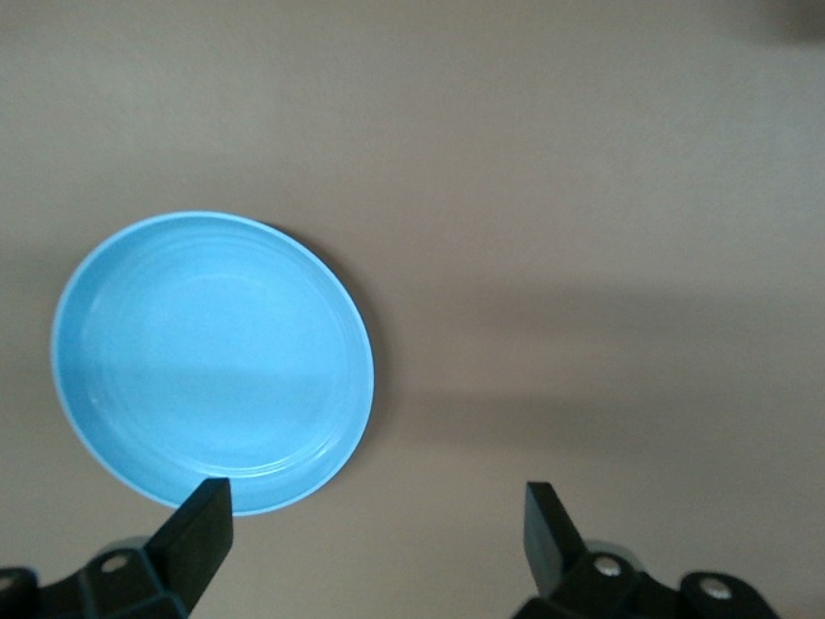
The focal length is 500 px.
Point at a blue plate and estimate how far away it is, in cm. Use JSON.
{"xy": [212, 359], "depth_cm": 32.7}
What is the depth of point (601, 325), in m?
0.322
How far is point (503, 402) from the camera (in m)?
0.335
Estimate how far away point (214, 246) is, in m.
0.306
